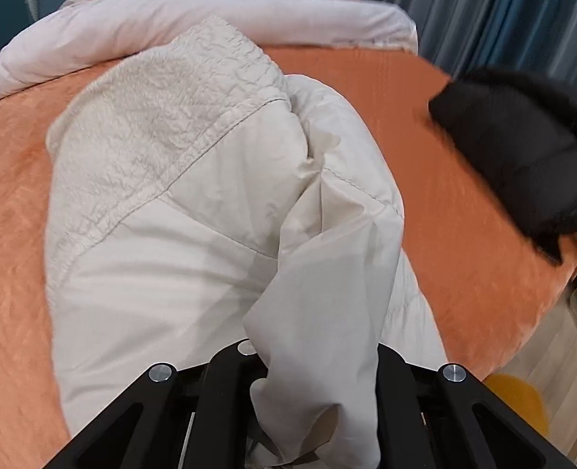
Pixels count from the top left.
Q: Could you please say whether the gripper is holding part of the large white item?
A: Yes, it is.
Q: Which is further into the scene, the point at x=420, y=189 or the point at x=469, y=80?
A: The point at x=469, y=80.
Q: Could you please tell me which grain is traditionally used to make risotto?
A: Short-grain rice, such as arborio
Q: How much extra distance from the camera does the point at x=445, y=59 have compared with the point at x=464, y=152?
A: 0.725 m.
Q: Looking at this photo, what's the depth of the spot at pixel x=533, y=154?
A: 0.351 m.
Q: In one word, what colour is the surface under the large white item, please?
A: Orange
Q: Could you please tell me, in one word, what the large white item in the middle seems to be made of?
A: Fabric
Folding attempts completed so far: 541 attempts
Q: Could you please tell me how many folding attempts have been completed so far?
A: 541 attempts
